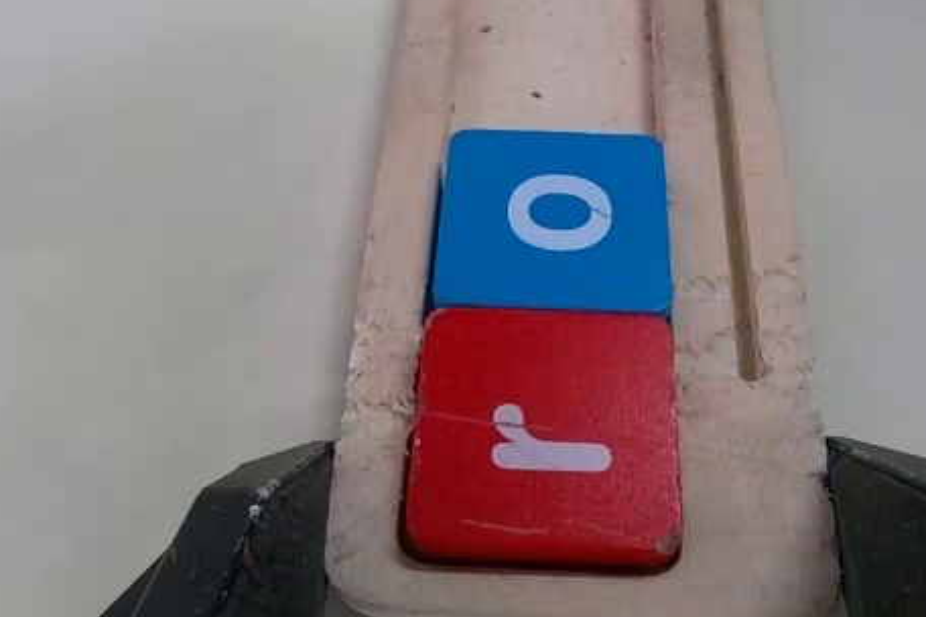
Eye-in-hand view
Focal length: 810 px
### I need the width of the red tile at [547, 441].
a. 3.1 centimeters
b. 6.0 centimeters
c. 11.6 centimeters
a.

### What gripper opening do I need for the blue block at [551, 214]?
a. 3.0 centimeters
b. 5.1 centimeters
a.

### Let me check the distance from the blue block at [551, 214] to the red tile at [547, 441].
a. 2.2 centimeters
b. 3.3 centimeters
b.

